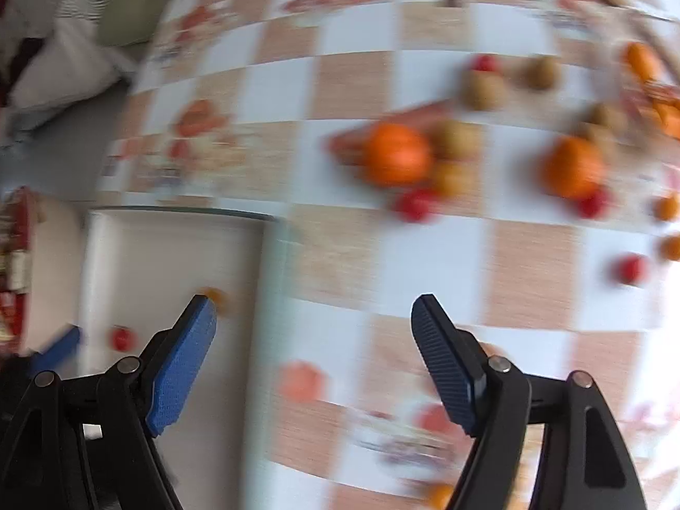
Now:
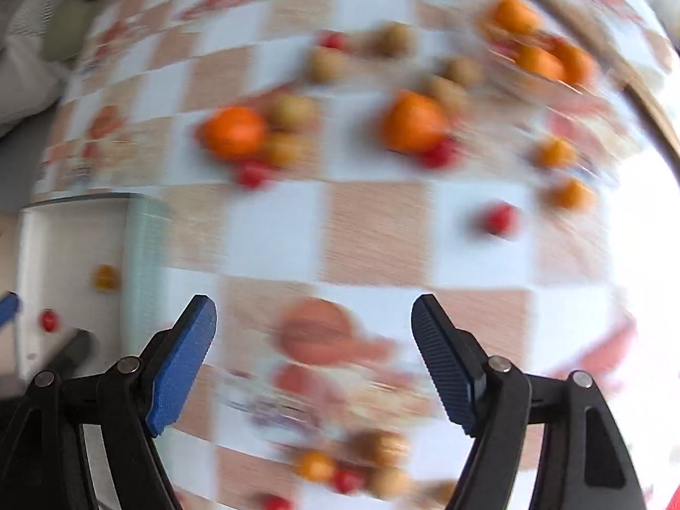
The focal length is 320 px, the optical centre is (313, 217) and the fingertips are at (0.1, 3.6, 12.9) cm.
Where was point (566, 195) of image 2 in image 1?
[676, 248]
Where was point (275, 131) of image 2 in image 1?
[436, 158]
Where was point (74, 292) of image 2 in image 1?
[161, 312]
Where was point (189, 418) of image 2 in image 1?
[305, 456]
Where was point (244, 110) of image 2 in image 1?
[403, 129]
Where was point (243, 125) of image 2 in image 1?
[406, 148]
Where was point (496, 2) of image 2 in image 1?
[625, 45]
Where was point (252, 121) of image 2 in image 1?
[415, 144]
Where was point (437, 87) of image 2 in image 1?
[590, 132]
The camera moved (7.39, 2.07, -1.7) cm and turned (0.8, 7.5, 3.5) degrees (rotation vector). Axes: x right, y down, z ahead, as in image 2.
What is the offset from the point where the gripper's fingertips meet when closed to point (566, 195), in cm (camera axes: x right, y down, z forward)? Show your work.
Match in image 1: (676, 248)
Lens distortion: too large to triangulate
Depth by eye ~ 14.8 cm
Right of the camera ~ 15.3 cm
Down from the camera ~ -1.3 cm
Offset = (right, down, depth) - fingertips = (15.3, -1.3, 14.8) - (0.1, 3.6, 12.9) = (15.2, -4.9, 1.9) cm
If I closed now, would that point be between the fingertips? no
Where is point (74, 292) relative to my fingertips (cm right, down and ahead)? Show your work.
Match in image 1: (161, 312)
Lens distortion: too large to triangulate
Depth by eye ~ 23.6 cm
Right of the camera ~ -22.7 cm
Down from the camera ~ 7.1 cm
Offset = (right, down, depth) - fingertips = (-22.7, 7.1, 23.6) - (0.1, 3.6, 12.9) = (-22.8, 3.5, 10.7) cm
If I closed now, would that point be between the fingertips? no
